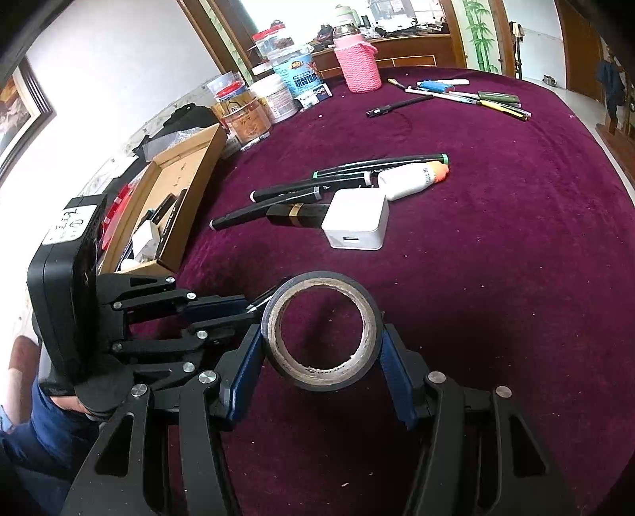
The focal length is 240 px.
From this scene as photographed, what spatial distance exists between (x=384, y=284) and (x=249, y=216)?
0.176m

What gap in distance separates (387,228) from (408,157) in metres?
0.093

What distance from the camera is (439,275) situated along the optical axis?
155mm

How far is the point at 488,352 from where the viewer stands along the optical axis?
4.45 inches

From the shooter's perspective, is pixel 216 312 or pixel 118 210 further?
pixel 118 210

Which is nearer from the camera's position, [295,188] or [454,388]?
[454,388]

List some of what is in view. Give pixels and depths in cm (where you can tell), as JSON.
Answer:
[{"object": "maroon tablecloth", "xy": [496, 238], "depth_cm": 15.1}, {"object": "cardboard box", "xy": [188, 183]}, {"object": "pink knitted holder", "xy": [358, 66], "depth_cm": 38.1}, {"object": "black-and-gold lipstick", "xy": [298, 214], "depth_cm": 22.0}, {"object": "white charger", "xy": [355, 226], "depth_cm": 17.5}, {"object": "black tape roll", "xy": [322, 332], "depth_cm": 16.4}]

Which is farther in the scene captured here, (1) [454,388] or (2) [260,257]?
(2) [260,257]

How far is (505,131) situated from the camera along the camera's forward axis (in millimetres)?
217

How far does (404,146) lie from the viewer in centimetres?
26.1

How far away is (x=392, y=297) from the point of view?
160 mm

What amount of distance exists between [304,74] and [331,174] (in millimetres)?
396

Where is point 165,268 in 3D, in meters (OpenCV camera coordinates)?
(-0.186, 0.000, 0.254)

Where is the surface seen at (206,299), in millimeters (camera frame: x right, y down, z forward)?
(-88, 24, 175)

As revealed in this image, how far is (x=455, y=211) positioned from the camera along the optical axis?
0.180m

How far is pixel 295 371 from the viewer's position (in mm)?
105

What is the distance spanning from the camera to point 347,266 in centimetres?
18.8

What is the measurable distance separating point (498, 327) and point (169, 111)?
1.944 metres
